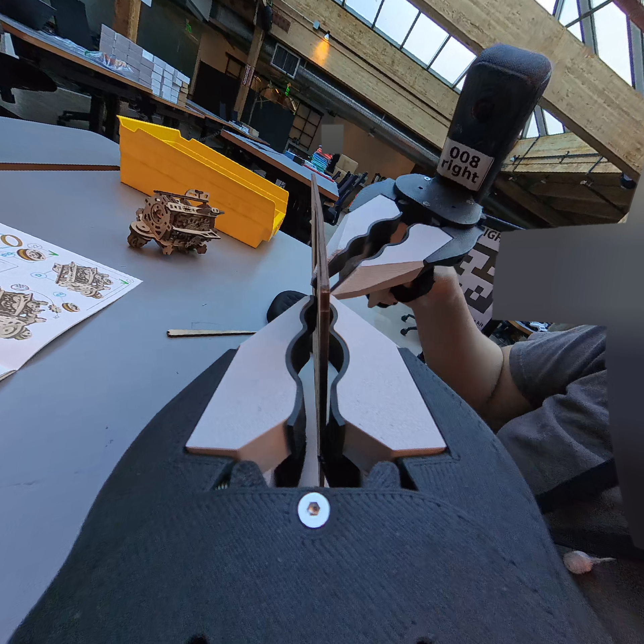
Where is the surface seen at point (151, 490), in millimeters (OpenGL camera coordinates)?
(-36, -35, -57)

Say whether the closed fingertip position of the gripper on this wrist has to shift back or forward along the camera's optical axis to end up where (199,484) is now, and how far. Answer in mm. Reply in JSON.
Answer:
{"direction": "back", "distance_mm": 95}

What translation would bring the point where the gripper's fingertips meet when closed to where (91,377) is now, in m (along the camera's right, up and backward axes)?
(-0.168, -0.055, -0.044)

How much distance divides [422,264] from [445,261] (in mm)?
21

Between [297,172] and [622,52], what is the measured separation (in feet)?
19.22

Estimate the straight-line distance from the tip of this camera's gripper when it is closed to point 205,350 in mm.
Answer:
172

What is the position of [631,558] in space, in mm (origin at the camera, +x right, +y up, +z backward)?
(209, -161, -183)

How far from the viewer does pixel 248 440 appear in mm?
66

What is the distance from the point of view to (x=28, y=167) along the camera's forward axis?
0.38 meters

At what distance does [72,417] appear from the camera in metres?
0.17

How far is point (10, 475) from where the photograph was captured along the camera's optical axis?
0.14m

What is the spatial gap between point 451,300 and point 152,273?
34.8cm

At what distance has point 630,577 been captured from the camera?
0.599 feet

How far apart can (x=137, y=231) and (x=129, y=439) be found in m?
0.27

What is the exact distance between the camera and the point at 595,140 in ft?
11.87

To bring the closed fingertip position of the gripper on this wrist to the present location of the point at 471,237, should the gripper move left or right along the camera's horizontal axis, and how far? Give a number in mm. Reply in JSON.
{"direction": "right", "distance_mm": 109}

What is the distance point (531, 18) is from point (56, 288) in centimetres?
521.8

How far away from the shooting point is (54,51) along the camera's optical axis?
1511mm

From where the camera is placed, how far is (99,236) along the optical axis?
0.33 meters

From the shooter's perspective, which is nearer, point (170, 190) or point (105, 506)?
point (105, 506)

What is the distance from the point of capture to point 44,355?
0.19 m

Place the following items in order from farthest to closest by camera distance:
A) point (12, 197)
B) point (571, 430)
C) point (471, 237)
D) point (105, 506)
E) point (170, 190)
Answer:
point (170, 190) → point (12, 197) → point (571, 430) → point (471, 237) → point (105, 506)

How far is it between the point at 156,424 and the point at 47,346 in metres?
0.21

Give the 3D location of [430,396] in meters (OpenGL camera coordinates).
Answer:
(0.031, -0.021, -0.077)

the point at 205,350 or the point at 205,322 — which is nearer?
the point at 205,350

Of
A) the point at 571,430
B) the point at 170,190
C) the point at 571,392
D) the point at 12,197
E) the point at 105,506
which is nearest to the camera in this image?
the point at 105,506

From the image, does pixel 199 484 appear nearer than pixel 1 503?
Yes
